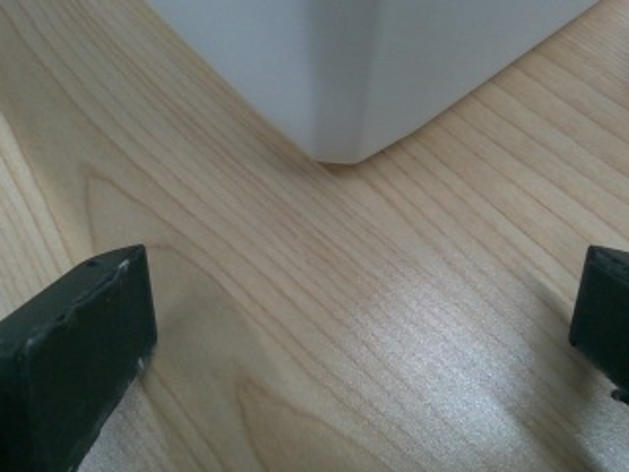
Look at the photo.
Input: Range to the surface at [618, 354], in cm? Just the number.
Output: 7.2
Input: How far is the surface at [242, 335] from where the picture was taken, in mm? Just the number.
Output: 98
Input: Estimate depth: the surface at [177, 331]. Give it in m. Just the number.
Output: 0.099
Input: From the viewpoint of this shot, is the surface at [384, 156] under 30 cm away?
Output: yes
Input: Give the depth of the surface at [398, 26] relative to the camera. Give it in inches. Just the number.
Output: 3.0
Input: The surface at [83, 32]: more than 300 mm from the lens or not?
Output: no
